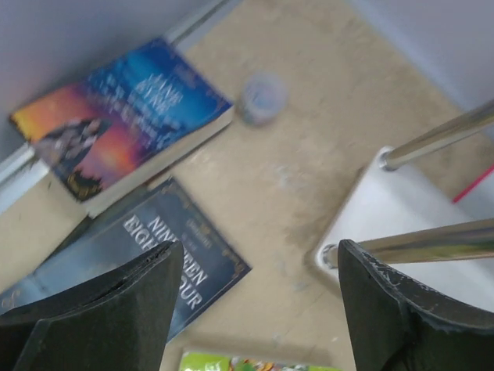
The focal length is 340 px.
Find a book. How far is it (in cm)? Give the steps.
Pixel: (119, 124)
Opposite edges: (50, 167), (195, 70)
Span in pixels = sqrt((195 - 50)^2 + (167 - 70)^2) = 174 px
Physical span: about 20.4 cm
Depth = focal length * physical span / span in pixels = 340 * 20.4 / 174 = 39.9 cm
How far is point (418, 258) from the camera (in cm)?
26.1
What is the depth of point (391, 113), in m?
0.575
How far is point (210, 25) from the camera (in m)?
0.503
